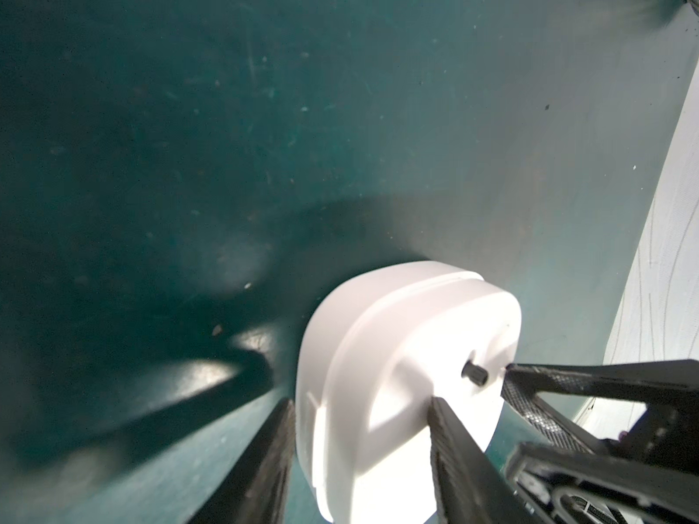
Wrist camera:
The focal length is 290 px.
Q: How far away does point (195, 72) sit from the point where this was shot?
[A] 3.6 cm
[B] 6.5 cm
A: [B]
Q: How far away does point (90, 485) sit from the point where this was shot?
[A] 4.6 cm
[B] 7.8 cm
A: [B]
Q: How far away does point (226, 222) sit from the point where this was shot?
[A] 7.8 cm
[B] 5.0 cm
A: [A]
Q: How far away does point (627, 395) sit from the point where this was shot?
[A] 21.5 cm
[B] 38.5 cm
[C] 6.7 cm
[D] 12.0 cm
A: [D]
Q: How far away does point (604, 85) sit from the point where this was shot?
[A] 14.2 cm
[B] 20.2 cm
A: [B]
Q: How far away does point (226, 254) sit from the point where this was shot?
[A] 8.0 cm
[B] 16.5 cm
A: [A]
